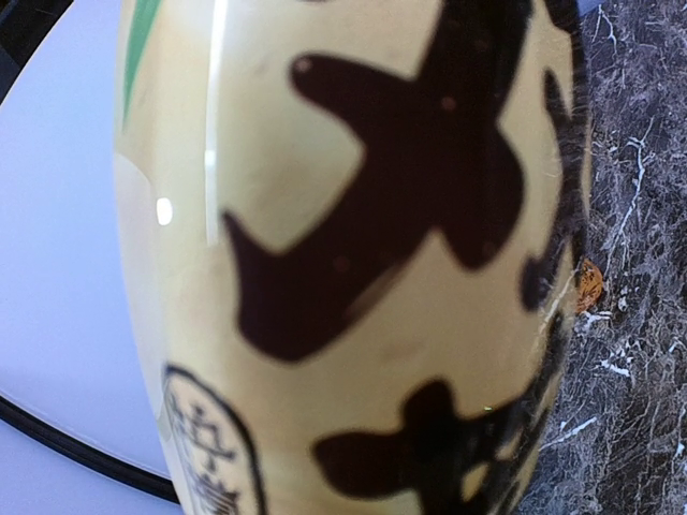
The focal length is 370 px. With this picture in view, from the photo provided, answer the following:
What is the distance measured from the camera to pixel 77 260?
515 millimetres

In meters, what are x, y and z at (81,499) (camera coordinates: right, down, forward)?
(-0.387, 0.368, 0.384)

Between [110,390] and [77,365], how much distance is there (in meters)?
0.071

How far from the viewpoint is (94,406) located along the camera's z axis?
1.676ft

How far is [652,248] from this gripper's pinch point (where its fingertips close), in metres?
0.396

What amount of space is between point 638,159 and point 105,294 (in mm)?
804

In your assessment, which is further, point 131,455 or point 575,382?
point 131,455

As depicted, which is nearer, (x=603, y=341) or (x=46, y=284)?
(x=603, y=341)

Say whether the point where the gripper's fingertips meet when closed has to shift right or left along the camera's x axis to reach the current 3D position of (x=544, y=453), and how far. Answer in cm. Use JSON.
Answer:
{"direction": "right", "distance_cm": 22.4}

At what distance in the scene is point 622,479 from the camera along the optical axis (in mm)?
218

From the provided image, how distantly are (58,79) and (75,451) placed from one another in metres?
0.673

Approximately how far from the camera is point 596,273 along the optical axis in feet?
1.152

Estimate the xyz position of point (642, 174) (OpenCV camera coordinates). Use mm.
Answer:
(371, -102, 328)

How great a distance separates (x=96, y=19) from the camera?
51.3 centimetres

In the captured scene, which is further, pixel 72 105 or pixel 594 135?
pixel 72 105

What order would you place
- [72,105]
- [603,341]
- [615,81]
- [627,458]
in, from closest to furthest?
[627,458] < [603,341] < [615,81] < [72,105]

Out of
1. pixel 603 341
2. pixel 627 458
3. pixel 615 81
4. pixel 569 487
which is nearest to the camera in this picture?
pixel 627 458

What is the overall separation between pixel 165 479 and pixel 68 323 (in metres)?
0.324

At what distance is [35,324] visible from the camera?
48.4 cm

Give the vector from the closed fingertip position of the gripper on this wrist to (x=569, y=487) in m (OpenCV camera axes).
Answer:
(0.230, 0.172, 0.171)

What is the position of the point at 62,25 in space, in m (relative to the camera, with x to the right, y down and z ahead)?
(-0.543, -0.466, 0.489)

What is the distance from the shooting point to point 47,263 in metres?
0.496

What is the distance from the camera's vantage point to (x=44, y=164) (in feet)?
1.621

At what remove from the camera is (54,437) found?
1.514 feet

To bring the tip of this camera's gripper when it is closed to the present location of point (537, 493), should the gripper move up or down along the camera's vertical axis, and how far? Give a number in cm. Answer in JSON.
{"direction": "down", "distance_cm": 19.3}

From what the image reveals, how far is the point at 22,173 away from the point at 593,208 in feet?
2.954

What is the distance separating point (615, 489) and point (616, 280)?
0.726 feet
